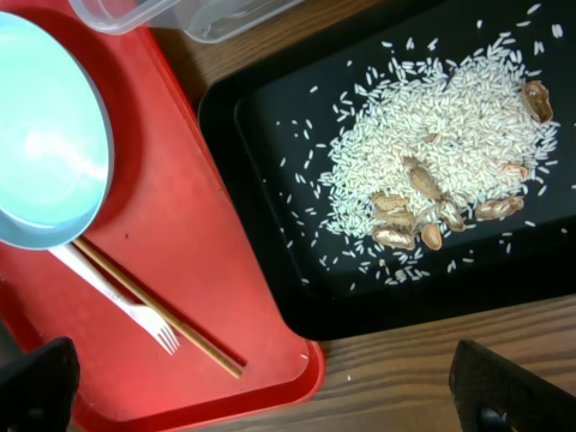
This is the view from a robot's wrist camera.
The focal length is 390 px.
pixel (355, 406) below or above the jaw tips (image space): below
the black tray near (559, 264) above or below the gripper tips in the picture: above
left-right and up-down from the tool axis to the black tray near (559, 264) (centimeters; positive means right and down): +19, +6
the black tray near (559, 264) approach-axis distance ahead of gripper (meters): 0.14
